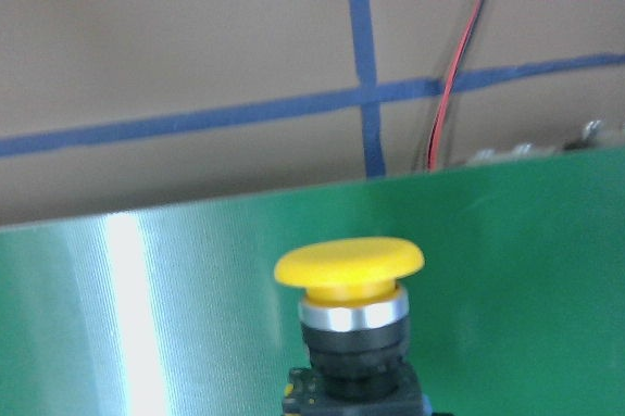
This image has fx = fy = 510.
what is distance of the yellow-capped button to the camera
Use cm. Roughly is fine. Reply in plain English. The scene depth at the yellow-capped button is 13cm.
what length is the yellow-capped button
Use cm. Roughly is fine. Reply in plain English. Taking its longest dimension, the yellow-capped button measures about 4cm.
